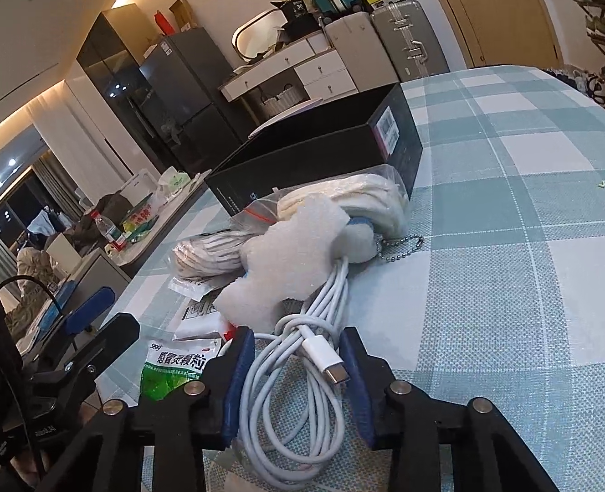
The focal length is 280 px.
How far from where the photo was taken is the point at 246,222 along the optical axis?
181mm

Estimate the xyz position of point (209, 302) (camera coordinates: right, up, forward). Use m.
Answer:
(-0.065, -0.039, 0.187)

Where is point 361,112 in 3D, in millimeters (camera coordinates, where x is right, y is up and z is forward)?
(60, 136, 258)

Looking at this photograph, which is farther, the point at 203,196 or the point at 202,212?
the point at 203,196

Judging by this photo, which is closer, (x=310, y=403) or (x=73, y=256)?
(x=310, y=403)

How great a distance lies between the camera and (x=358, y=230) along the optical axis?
148mm

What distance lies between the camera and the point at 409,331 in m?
0.13

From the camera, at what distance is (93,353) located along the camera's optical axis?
0.11 metres

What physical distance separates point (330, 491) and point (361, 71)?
1997 mm

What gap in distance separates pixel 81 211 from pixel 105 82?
218.6 centimetres

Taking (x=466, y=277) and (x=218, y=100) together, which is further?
(x=218, y=100)

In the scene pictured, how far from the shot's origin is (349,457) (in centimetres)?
9.2

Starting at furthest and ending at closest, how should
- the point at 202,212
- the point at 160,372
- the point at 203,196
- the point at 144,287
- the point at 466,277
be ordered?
the point at 203,196
the point at 202,212
the point at 144,287
the point at 160,372
the point at 466,277

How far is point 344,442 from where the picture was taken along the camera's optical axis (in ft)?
0.32

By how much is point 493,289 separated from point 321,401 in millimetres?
101

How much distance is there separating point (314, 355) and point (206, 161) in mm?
2786

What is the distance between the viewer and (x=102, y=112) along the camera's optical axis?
2.42m

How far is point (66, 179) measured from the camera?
305.4cm

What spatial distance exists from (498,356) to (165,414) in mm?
128

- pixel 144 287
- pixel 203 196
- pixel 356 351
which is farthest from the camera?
pixel 203 196

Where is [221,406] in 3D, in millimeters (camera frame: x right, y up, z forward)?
(-24, -47, 71)

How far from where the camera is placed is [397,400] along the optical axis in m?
0.07

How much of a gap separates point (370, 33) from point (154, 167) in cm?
277.2
